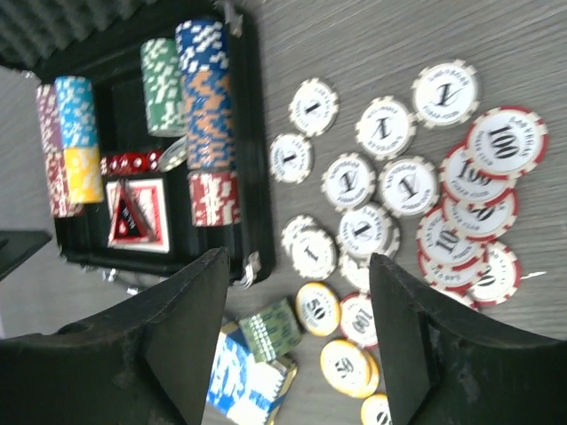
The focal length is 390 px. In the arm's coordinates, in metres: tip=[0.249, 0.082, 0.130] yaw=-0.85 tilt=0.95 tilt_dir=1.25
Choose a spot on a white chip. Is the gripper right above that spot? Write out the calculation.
White chip: pixel (444, 86)
Where the gripper would land: (405, 225)
Gap right in the picture: about 0.022 m
Gap up in the picture: about 0.083 m
Picture right, in the arm's axes = (cos(yaw), sin(yaw)) = (cos(-0.85), sin(-0.85)) = (0.660, -0.751)
Picture up, in the arm's axes = (-sin(yaw), cos(yaw)) = (0.751, 0.660)
Move = gap right * picture right + gap up * picture up = 0.022 * (0.660, -0.751) + 0.083 * (0.751, 0.660) = (0.077, 0.038) m
New position = tip + move = (0.249, 0.082) + (0.077, 0.038) = (0.326, 0.120) m
Length of the move = sqrt(0.077^2 + 0.038^2) = 0.086 m
Lined up (within 0.02 m)? 0.086 >= 0.02, so no
